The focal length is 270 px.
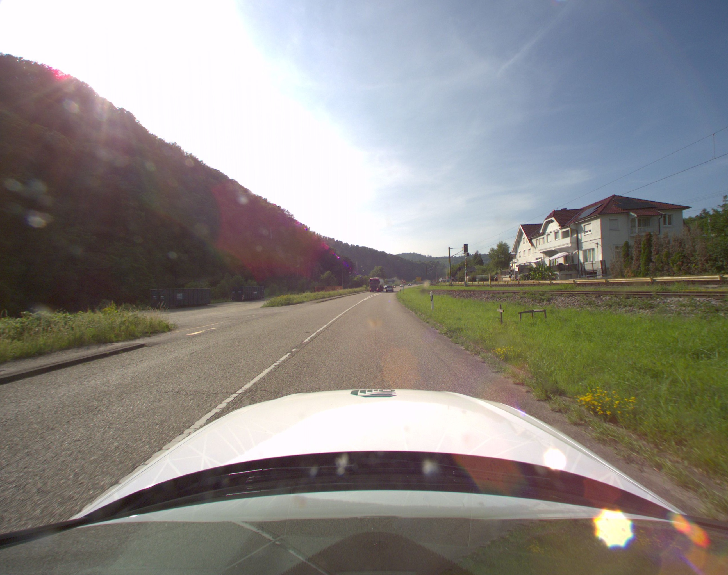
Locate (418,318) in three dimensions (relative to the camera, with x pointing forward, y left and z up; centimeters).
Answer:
(1297, -234, -154)

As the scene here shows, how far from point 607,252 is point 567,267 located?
526cm

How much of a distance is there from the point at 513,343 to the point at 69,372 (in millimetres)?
8846

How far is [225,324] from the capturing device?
470 inches

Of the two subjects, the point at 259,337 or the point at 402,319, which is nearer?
the point at 259,337

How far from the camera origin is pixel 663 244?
22931 millimetres

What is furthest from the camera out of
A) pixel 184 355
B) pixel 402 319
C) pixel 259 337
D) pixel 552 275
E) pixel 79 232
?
pixel 79 232

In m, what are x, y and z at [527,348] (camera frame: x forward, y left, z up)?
(5.51, -3.20, -1.26)

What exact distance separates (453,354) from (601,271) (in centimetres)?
4254

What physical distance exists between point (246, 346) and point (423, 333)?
530 cm

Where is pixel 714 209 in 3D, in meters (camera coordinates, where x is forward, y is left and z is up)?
(18.63, -23.65, 5.16)

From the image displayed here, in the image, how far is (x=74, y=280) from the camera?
6576 centimetres

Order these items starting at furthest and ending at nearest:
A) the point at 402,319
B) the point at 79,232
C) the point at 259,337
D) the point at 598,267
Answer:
the point at 79,232 → the point at 598,267 → the point at 402,319 → the point at 259,337

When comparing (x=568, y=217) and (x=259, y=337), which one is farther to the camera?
(x=568, y=217)

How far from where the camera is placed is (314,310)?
18090 mm

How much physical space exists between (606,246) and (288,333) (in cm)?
4405

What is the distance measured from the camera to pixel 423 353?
619 cm

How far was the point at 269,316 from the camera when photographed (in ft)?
48.4

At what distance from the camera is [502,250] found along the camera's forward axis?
7646 centimetres

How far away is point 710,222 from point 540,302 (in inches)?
721

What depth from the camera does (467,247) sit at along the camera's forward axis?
41.7 m

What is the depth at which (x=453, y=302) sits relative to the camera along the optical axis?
63.4ft

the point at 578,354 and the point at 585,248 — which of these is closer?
the point at 578,354
